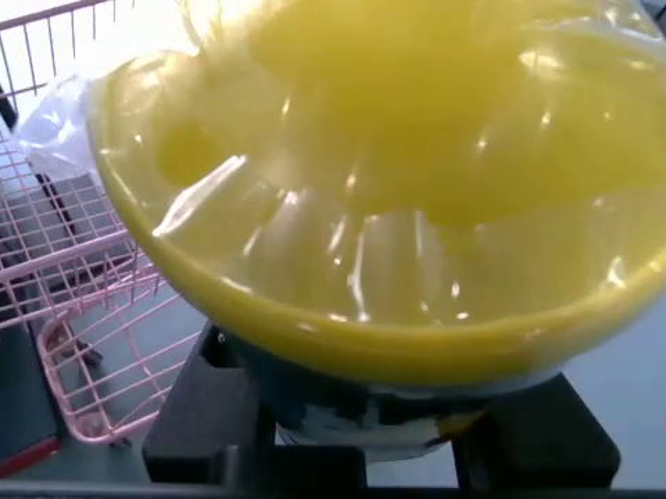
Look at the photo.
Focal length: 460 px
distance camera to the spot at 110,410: 91cm
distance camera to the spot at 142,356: 100cm
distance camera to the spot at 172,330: 106cm
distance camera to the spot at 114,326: 103cm
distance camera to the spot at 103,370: 97cm
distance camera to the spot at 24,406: 82cm
